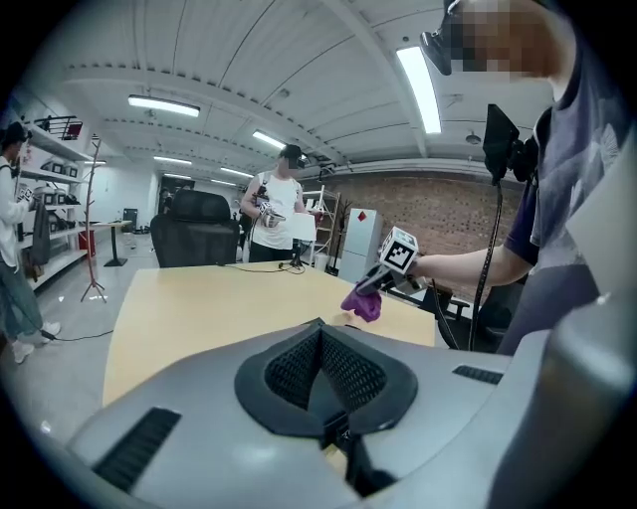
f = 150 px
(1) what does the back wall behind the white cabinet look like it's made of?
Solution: Brick
(2) Relative to the camera, is the surface at (198, 250) farther off than the cloth @ (361, 304)?
Solution: Yes
(3) closer to camera: the surface at (379, 124) or the surface at (336, 165)?
Solution: surface at (379, 124)
(4) I'd like the distance from the camera to the surface at (292, 189). I need it in metres. Leave out the unit.
Solution: 1.05
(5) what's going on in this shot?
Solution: A few people are in a workshop-like room, and one on the right is using a handheld gripper to hold a purple item over a table.
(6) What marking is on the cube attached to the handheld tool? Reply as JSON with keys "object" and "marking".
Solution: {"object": "cube on handheld tool", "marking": "black and white square fiducial-style tag"}
(7) Let me know the depth of the surface at (242, 128). I need it in metres. Leave out the unit.
Solution: 2.41
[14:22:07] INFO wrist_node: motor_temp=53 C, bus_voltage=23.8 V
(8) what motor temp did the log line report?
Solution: 53 C
